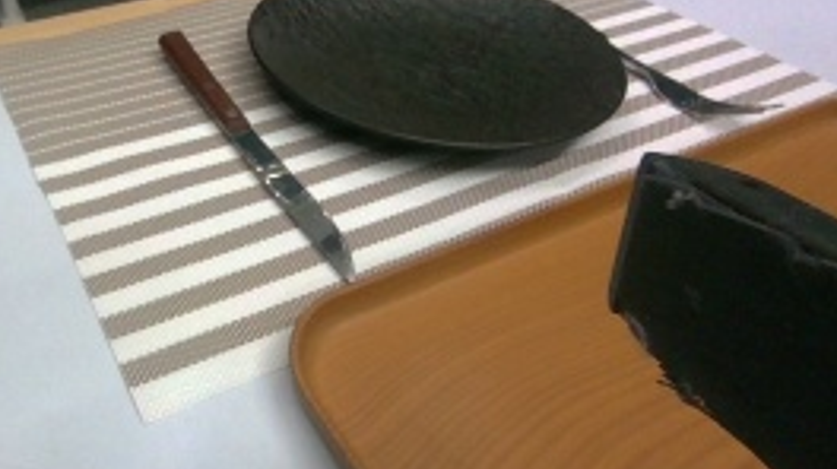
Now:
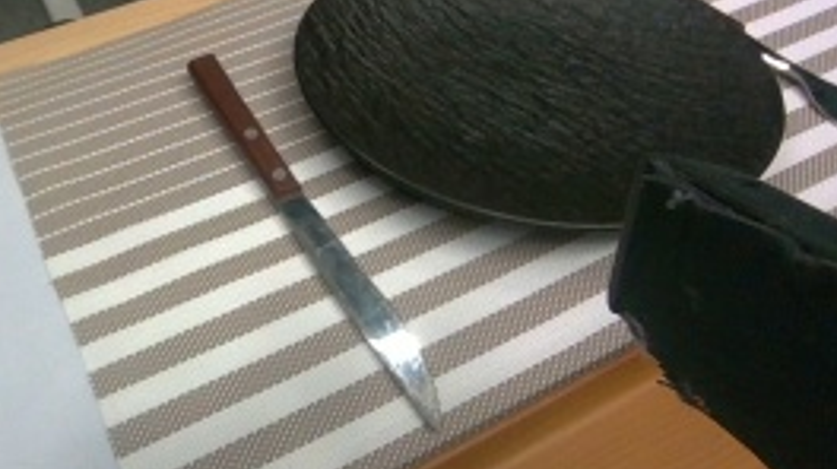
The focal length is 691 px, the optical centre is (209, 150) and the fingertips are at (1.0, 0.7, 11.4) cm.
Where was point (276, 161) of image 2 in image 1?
[232, 106]
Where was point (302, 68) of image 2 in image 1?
[256, 42]
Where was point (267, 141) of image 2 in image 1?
[225, 94]
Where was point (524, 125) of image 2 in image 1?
[432, 91]
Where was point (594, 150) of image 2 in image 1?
[485, 108]
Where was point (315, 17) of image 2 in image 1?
[267, 8]
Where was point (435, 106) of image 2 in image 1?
[363, 74]
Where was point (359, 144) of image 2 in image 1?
[300, 90]
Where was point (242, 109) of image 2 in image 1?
[205, 70]
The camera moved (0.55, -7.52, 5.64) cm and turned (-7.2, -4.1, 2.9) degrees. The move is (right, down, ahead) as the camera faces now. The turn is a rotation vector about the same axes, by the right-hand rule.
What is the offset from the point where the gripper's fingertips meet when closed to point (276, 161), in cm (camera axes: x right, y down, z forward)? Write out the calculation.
Match in image 1: (232, 106)
Lens distortion: small
With the camera's turn undone = (232, 106) rotated by (7.2, 4.1, -2.9) degrees = (278, 15)
Parallax in y = 15 - 161 = -146 px
Pixels from centre = 15 - 150 = -135 px
Depth = (focal length * move down - pixels from centre * move ahead) / parallax = (691 * (-7.52) - (-135) * 5.64) / (-146) = (-5196.32 - (-761.4)) / (-146) = -4434.92 / (-146) = 30.4 cm
Right of the camera = (x - centre x) * depth / focal length = (276 - 209) * 30.4 / 691 = 2.9 cm
Down from the camera = (y - centre y) * depth / focal length = (161 - 150) * 30.4 / 691 = 0.5 cm
From the fingertips = (right, down, depth) - fingertips = (2.9, 0.5, 30.4) - (1.0, 0.7, 11.4) = (1.9, -0.2, 19.0) cm
Between the fingers? no
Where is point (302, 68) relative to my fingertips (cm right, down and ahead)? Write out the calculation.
Match in image 1: (256, 42)
Lens distortion: small
With the camera's turn undone = (256, 42) rotated by (7.2, 4.1, -2.9) degrees = (300, -54)
Parallax in y = -54 - 68 = -122 px
Pixels from centre = -54 - 150 = -204 px
Depth = (focal length * move down - pixels from centre * move ahead) / parallax = (691 * (-7.52) - (-204) * 5.64) / (-122) = (-5196.32 - (-1150.56)) / (-122) = -4045.76 / (-122) = 33.2 cm
Right of the camera = (x - centre x) * depth / focal length = (302 - 209) * 33.2 / 691 = 4.5 cm
Down from the camera = (y - centre y) * depth / focal length = (68 - 150) * 33.2 / 691 = -3.9 cm
From the fingertips = (right, down, depth) - fingertips = (4.5, -3.9, 33.2) - (1.0, 0.7, 11.4) = (3.5, -4.6, 21.8) cm
Between the fingers? no
